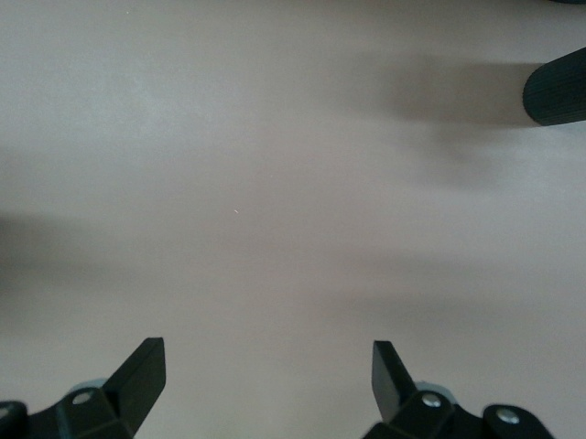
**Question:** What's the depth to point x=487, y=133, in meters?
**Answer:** Roughly 0.557 meters.

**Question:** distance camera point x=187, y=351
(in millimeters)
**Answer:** About 602 millimeters.

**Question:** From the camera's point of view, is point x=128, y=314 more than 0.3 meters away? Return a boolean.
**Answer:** True

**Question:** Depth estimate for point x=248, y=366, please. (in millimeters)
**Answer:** Roughly 608 millimeters from the viewpoint.

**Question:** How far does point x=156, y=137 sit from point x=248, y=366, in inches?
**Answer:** Close to 16.1 inches.

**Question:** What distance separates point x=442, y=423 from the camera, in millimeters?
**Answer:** 95 millimeters or so.

